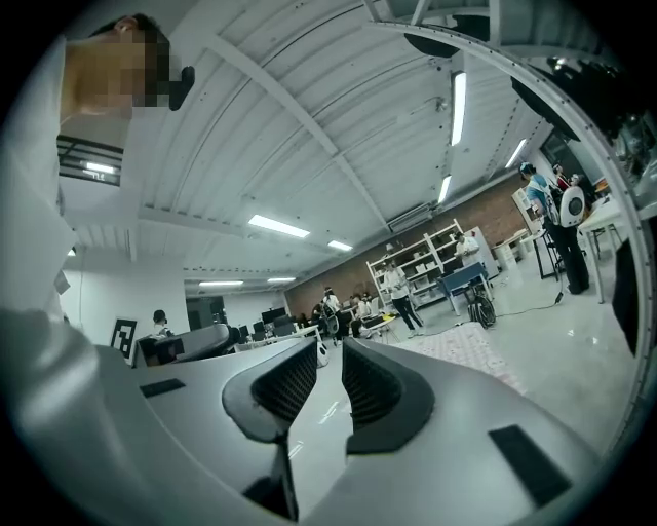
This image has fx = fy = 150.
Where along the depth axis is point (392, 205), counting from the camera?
It's 372.4 cm away.
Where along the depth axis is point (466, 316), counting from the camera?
It's 202.7 cm away.
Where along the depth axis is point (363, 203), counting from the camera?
It's 323.0 cm away.
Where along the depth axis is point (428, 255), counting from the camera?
It's 394.8 cm away.
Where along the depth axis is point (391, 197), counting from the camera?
It's 335.7 cm away.
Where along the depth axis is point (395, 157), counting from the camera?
It's 220.7 cm away.
